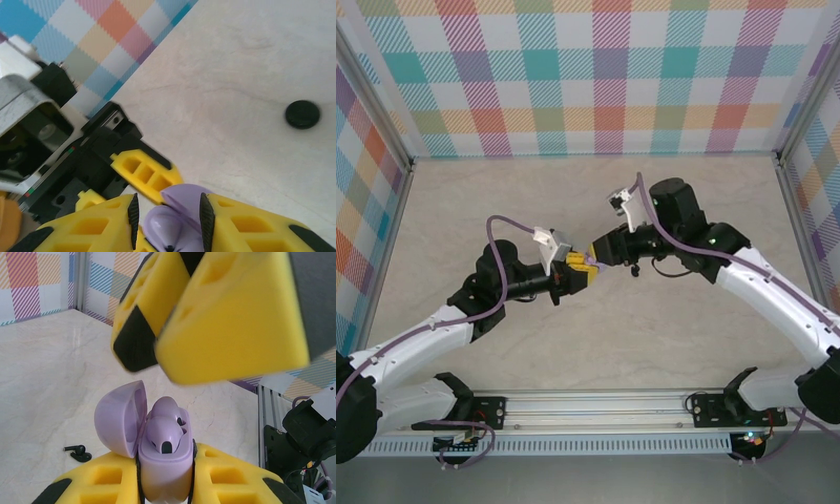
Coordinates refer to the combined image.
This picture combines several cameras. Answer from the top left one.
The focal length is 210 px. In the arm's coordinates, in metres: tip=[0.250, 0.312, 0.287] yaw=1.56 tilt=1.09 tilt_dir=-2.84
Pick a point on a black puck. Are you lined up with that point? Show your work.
Black puck: at (302, 114)
Going straight down, the gripper lands at: (184, 209)
Offset right in the picture ≈ 0.097 m
Offset up in the picture ≈ 0.163 m
Picture right, in the arm's axes = (cos(yaw), sin(yaw)) = (cos(1.56), sin(1.56)) = (0.011, 1.000)
Picture up, in the arm's axes = (-sin(yaw), cos(yaw)) = (-1.000, 0.011)
Move = offset right × picture right + offset up × picture up = 0.097 × (0.011, 1.000) + 0.163 × (-1.000, 0.011) = (-0.162, 0.099) m
Target = tip + move = (0.250, 0.312) + (-0.162, 0.099) = (0.088, 0.411) m
Length of the move = √((-0.162)² + 0.099²) = 0.190 m
Lined up (within 0.02 m)? 0.190 ≥ 0.02, so no
